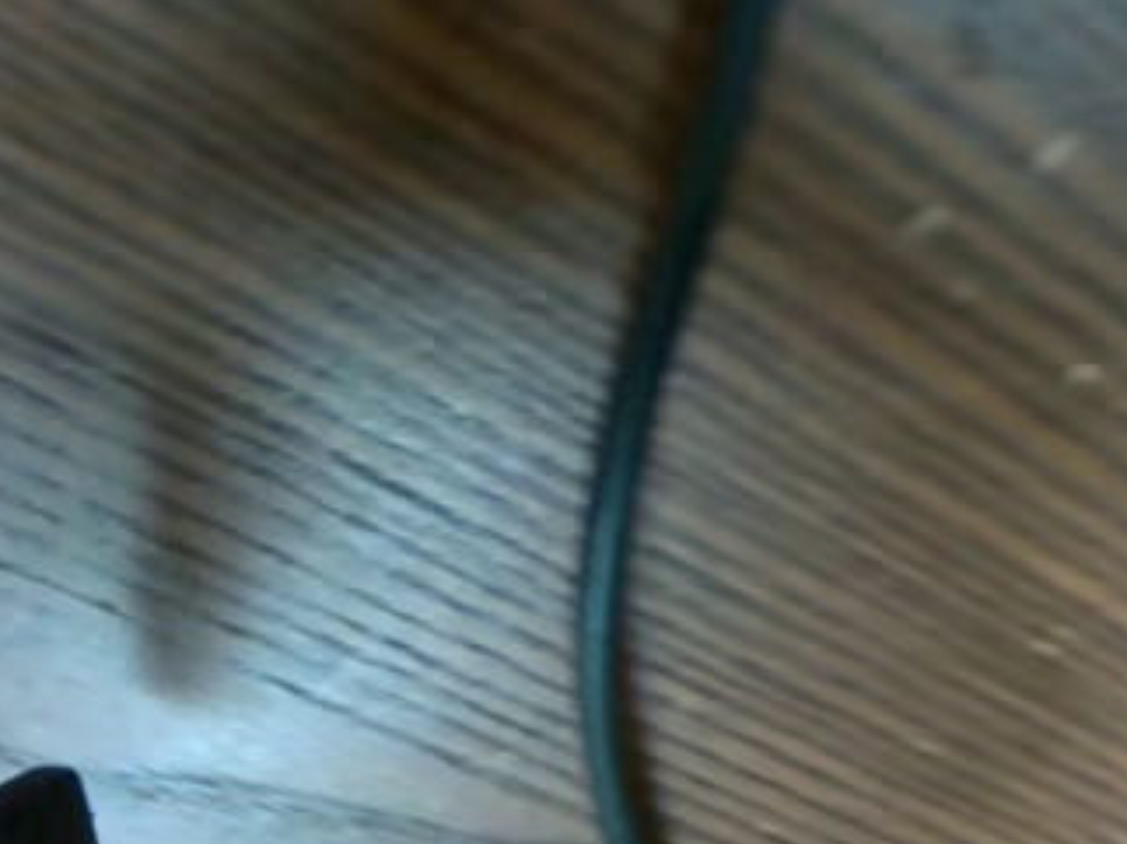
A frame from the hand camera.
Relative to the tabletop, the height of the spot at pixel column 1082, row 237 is 0 mm.
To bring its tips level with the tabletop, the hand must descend 18 mm.
